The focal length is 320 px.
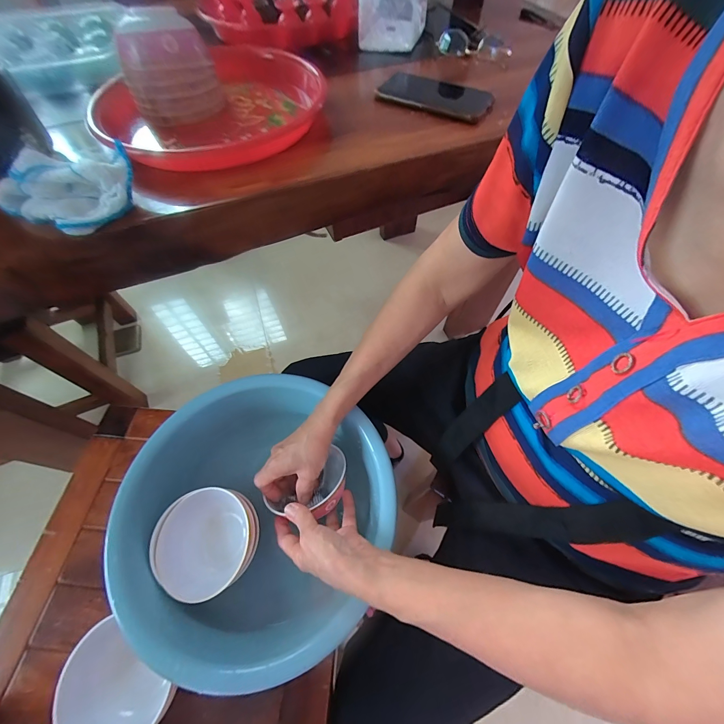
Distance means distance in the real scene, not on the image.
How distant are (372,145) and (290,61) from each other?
0.219m

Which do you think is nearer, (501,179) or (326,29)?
(501,179)

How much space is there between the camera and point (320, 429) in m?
0.379

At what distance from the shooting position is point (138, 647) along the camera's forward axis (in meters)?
0.306

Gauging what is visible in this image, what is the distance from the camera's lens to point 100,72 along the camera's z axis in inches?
19.01

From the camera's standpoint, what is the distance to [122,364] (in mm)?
1119

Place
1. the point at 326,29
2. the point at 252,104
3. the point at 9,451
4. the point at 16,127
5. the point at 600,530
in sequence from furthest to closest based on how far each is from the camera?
the point at 9,451, the point at 326,29, the point at 252,104, the point at 16,127, the point at 600,530

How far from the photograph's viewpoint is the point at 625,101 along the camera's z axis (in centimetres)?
17.4

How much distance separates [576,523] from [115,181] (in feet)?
1.819

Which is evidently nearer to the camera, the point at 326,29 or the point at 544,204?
the point at 544,204

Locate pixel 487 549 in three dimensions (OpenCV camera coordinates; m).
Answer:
(0.146, 0.219, 0.368)

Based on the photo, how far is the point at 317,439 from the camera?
377 mm

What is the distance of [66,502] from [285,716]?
0.414 m

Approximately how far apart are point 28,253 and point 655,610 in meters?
0.597

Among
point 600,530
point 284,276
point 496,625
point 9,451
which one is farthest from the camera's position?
point 284,276

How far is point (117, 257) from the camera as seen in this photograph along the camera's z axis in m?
0.344

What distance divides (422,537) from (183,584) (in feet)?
1.939

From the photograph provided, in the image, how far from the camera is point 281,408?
0.477 metres

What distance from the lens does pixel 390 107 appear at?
1.469ft

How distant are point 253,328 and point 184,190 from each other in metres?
1.171

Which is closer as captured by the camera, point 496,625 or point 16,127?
point 496,625

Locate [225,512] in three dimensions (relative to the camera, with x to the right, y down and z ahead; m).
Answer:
(-0.178, 0.196, 0.411)

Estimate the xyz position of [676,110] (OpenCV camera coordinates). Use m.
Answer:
(0.158, -0.126, 0.158)
